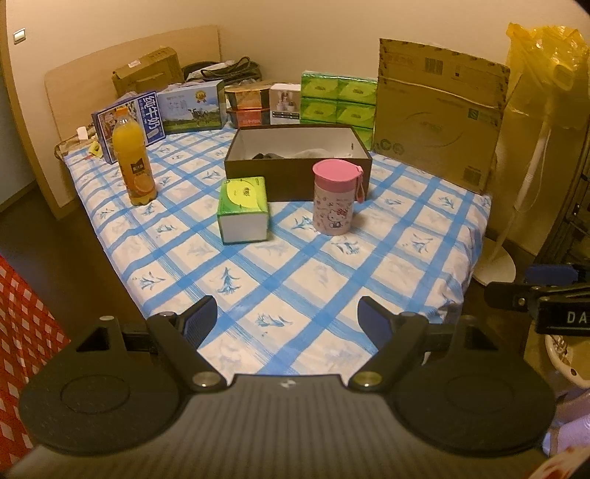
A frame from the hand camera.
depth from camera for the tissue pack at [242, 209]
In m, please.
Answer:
approx. 0.519 metres
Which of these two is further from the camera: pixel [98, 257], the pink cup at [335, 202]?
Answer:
pixel [98, 257]
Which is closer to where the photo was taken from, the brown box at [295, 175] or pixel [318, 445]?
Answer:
pixel [318, 445]
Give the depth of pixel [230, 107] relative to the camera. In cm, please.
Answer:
approx. 107.2 centimetres
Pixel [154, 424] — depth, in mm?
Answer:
approx. 41 millimetres
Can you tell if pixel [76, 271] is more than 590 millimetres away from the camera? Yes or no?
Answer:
yes
